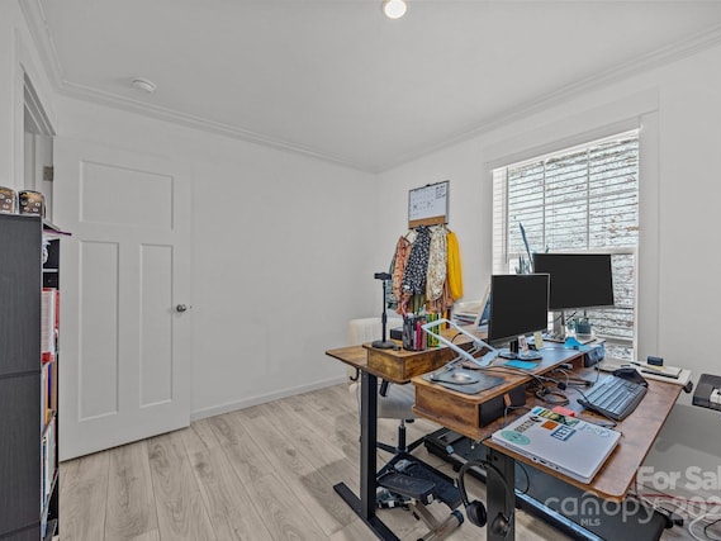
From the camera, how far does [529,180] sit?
264 centimetres

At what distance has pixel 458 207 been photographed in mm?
3129

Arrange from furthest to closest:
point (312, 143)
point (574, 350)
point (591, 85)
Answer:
point (312, 143) → point (591, 85) → point (574, 350)

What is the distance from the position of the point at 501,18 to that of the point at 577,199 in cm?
135

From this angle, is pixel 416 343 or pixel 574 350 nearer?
pixel 416 343

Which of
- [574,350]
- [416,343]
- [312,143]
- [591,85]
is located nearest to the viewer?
[416,343]

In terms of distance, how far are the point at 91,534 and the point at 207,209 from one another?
2233mm

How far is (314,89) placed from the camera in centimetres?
229

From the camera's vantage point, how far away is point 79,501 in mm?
1847

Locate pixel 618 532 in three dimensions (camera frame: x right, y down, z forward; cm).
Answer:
(127, 129, 158)

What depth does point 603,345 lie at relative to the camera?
2.11m

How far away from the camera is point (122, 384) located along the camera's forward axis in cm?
242

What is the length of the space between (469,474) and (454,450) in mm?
211

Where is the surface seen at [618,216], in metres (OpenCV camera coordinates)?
(1.73, -0.36, 2.16)

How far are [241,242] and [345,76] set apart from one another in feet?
5.63

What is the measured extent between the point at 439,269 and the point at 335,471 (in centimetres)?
191

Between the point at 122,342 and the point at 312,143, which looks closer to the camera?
the point at 122,342

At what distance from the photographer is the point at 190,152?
2.82 metres

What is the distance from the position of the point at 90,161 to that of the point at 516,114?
10.5 feet

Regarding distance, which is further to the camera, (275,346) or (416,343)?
(275,346)

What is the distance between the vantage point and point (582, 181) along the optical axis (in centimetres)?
233

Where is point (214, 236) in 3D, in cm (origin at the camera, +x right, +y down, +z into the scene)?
(-131, -31, 292)

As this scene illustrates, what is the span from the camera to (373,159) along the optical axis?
3.68m
